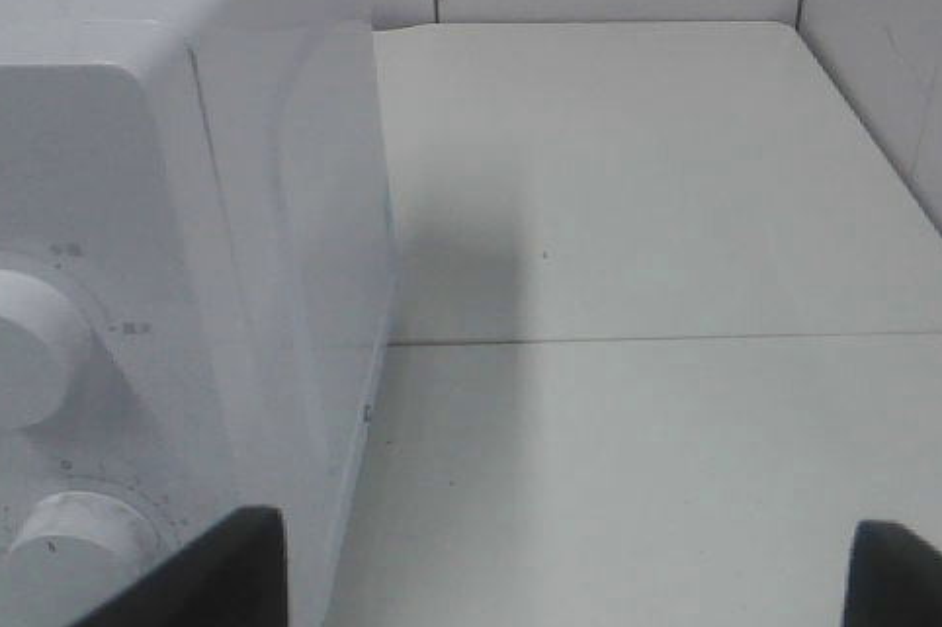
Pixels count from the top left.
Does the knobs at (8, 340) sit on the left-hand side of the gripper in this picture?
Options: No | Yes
Yes
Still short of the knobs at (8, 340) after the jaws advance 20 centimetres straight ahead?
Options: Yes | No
No
